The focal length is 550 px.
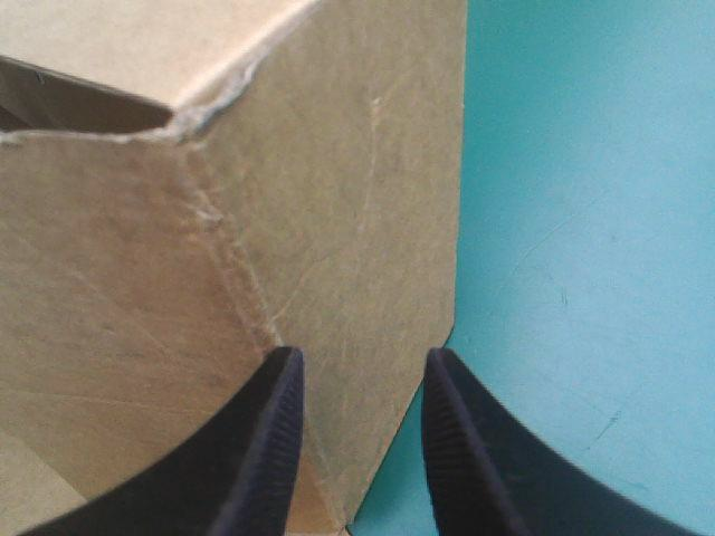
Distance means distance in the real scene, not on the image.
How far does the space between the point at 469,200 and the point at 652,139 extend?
0.299 feet

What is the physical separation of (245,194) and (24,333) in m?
0.082

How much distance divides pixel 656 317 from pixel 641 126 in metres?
0.097

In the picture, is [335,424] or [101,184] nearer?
[101,184]

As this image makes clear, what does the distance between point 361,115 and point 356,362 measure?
3.15 inches

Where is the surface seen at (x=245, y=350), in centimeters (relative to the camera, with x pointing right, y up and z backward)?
(-2.3, -2.3, -11.6)

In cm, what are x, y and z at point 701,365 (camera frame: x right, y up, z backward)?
(14.0, -5.0, -22.6)

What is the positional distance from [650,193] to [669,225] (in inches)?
0.69

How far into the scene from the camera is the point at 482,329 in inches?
10.02

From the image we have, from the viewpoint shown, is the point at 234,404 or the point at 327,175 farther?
the point at 327,175

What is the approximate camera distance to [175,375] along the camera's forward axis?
132 millimetres

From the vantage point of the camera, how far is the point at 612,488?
0.216 metres

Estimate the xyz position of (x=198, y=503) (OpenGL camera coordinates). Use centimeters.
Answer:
(-1.8, -3.0, -6.5)

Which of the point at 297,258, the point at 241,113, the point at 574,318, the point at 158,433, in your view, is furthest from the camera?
the point at 574,318

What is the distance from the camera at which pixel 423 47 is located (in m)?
0.145

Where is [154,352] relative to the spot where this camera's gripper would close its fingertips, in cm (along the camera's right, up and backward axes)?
(-4.7, 0.7, -0.5)

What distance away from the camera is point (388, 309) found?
18.2cm

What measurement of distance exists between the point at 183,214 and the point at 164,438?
3.87 inches

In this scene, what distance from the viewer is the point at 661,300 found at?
24.0 centimetres

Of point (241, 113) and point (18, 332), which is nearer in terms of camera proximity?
point (241, 113)

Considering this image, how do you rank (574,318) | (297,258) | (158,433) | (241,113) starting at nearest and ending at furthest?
(241,113) < (297,258) < (158,433) < (574,318)

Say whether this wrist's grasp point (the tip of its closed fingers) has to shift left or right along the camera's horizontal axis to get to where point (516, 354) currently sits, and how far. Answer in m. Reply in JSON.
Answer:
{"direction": "right", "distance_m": 0.070}

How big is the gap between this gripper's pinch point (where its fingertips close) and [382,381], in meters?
0.080

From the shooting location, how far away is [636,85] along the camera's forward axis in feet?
0.931

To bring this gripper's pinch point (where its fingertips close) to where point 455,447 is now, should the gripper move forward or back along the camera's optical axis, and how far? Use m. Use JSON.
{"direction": "back", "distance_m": 0.031}

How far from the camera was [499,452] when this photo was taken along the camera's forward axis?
7.9 cm

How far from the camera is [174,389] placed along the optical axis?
0.451ft
